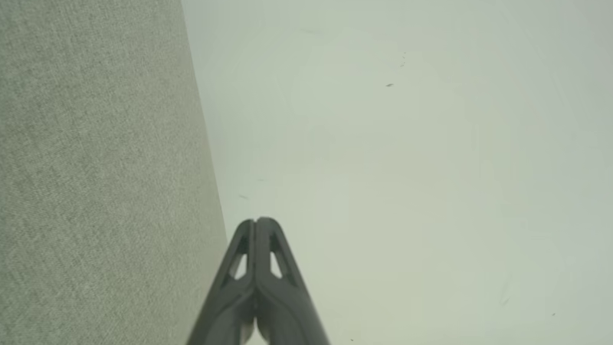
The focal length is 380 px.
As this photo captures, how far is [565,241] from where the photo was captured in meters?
0.68

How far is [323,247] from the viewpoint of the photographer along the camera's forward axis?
0.71m

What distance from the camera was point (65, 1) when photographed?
193 mm

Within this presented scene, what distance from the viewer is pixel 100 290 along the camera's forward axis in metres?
0.19

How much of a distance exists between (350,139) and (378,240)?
0.649ft

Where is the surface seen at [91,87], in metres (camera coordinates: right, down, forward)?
(-0.126, -0.051, 0.209)

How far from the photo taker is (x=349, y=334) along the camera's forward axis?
2.472 feet

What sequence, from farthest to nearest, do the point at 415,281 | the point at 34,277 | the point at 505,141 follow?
the point at 415,281 > the point at 505,141 > the point at 34,277

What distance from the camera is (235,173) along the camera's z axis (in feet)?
2.12

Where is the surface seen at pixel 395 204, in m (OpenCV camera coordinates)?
(0.159, 0.059, 0.690)

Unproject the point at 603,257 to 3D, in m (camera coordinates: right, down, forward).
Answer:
(0.518, 0.149, 0.688)

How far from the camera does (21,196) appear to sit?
0.15 metres

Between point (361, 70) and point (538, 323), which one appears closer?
point (361, 70)

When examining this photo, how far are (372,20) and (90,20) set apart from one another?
0.45 m

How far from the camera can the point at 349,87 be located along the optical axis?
61.4cm

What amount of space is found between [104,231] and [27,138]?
2.85 inches

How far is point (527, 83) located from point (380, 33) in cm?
22.8

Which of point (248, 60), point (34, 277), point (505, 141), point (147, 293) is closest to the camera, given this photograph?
point (34, 277)

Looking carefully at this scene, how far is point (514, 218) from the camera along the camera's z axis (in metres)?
0.68

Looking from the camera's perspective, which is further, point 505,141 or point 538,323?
point 538,323

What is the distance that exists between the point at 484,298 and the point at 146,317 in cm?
70.3

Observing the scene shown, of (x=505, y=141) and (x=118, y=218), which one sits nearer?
(x=118, y=218)

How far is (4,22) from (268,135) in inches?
19.04
